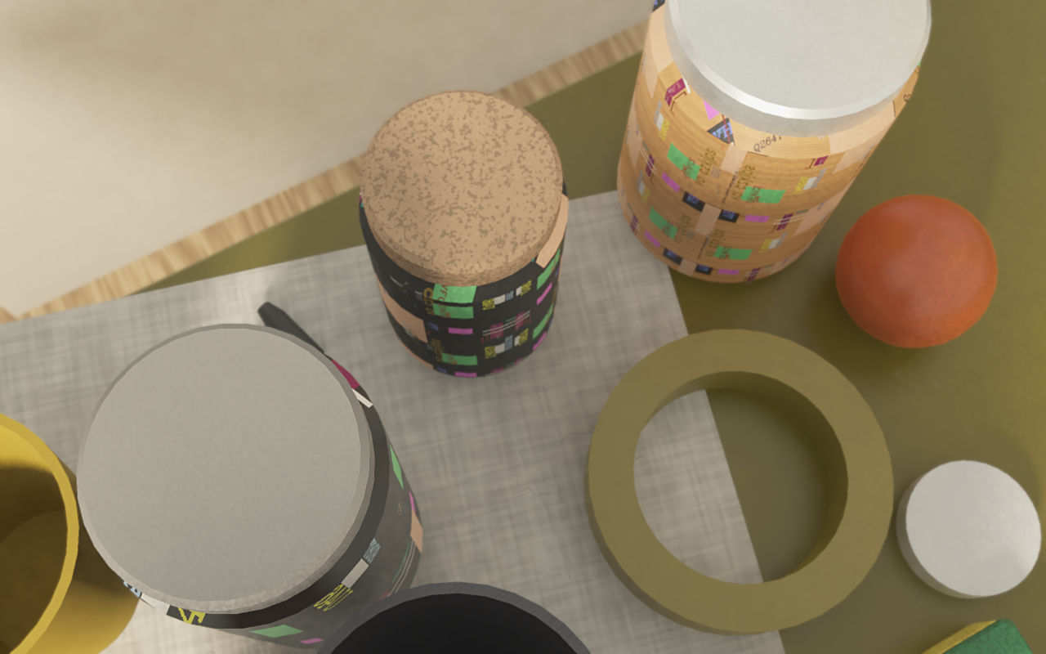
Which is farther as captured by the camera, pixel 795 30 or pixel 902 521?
pixel 902 521

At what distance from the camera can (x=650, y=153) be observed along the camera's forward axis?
384mm

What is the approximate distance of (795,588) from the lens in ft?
1.260

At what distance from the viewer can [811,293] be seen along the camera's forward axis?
44.4 cm

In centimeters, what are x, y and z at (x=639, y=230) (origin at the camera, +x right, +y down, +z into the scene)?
(4.5, -3.7, 43.6)

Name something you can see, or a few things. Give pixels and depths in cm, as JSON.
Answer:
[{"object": "cap", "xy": [968, 530], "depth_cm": 40.4}, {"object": "jar", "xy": [248, 486], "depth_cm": 26.7}]

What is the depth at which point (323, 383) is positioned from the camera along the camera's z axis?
27.5cm

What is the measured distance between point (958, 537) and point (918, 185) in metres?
0.145

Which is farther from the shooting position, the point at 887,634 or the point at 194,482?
the point at 887,634

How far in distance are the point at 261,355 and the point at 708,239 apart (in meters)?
0.186

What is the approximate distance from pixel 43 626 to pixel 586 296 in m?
0.227

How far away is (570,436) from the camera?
1.391 feet

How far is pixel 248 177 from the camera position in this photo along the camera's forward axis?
3.676ft

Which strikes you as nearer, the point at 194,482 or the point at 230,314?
the point at 194,482

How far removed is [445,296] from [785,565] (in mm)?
168

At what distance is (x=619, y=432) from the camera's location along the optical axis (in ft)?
1.313

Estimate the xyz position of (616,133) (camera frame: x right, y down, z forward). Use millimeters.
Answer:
(39, -80, 465)

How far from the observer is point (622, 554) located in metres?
0.387
